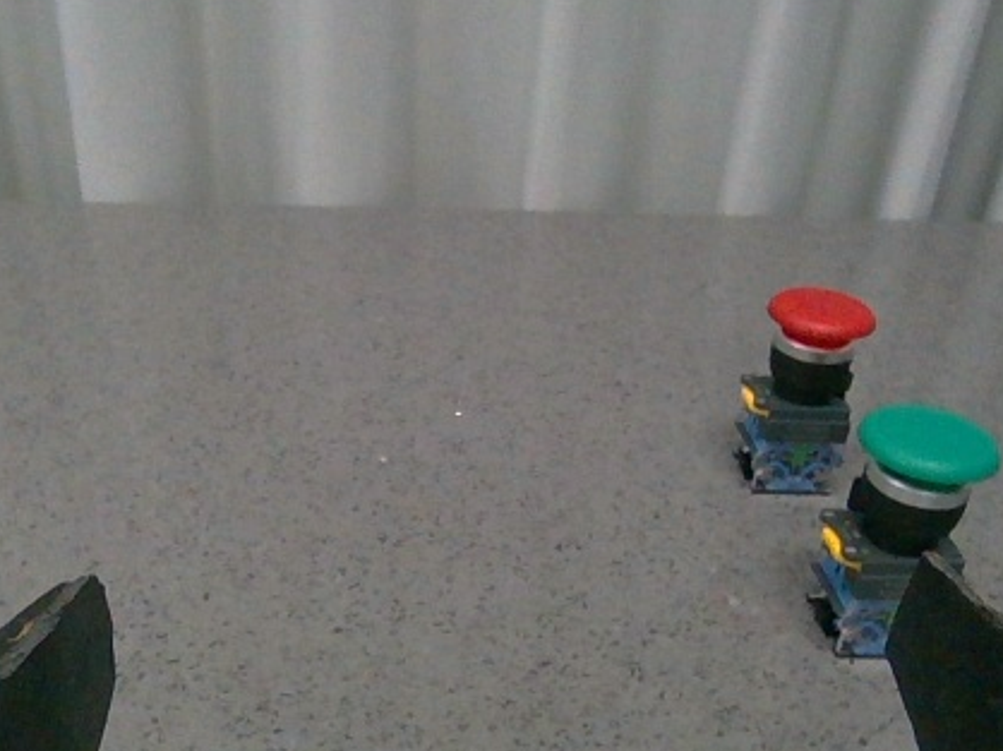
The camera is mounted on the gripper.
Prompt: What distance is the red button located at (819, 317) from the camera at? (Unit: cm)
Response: 35.1 cm.

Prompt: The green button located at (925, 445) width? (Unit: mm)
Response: 36 mm.

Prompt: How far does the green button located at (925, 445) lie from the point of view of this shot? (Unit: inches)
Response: 11.0 in.

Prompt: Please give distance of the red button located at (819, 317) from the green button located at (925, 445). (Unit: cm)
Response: 8.4 cm.

